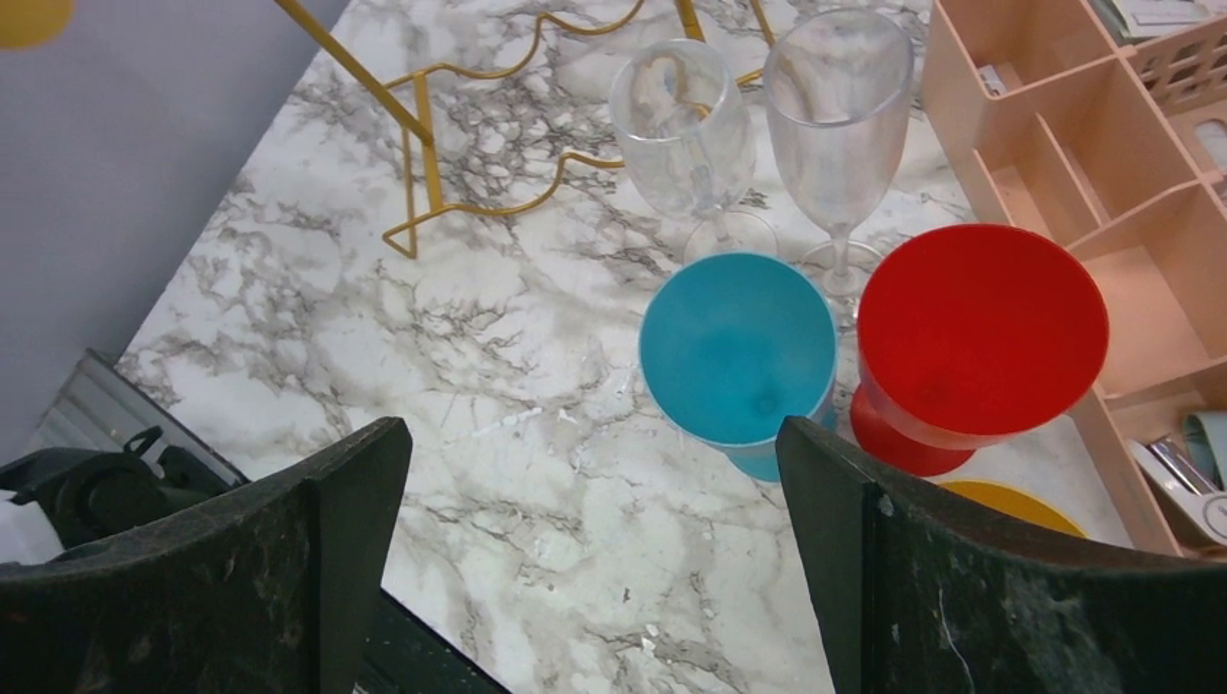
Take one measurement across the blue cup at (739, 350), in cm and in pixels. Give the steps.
Physical span ≈ 8.9 cm
Edges: (658, 294), (832, 414)
Span in pixels = √((832 − 658)² + (414 − 294)²) = 211 px
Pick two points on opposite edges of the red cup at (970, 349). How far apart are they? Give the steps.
Physical span ≈ 8.1 cm
Edges: (914, 239), (1013, 434)
Span in pixels = √((1013 − 914)² + (434 − 239)²) = 219 px
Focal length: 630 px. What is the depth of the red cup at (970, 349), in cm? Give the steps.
Depth = focal length × physical span ÷ span in pixels = 630 × 8.1 ÷ 219 = 23.3 cm
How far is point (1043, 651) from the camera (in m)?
0.058
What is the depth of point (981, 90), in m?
0.335
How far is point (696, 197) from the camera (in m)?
0.322
